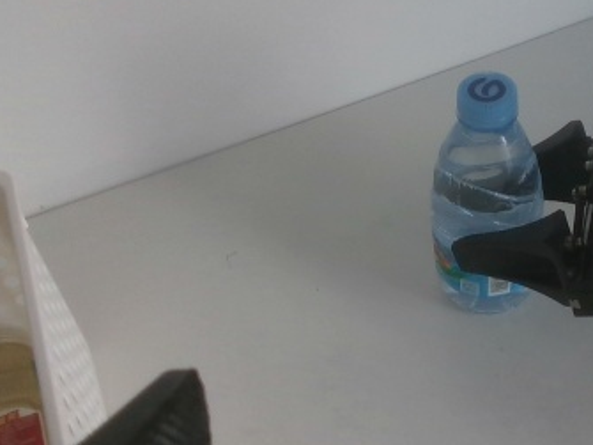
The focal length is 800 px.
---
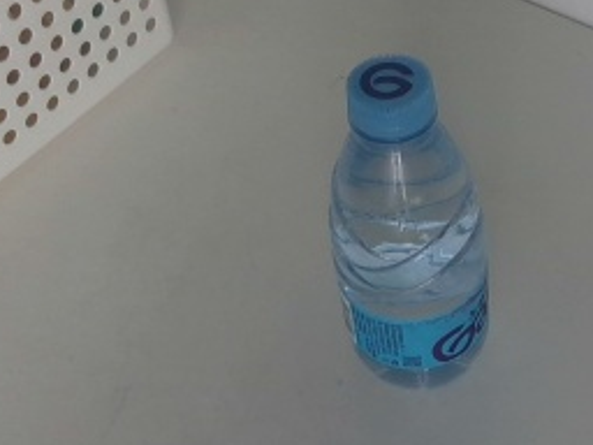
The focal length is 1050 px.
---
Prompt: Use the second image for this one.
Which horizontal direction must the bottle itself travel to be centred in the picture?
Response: Left

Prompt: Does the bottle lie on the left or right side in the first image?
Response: Right

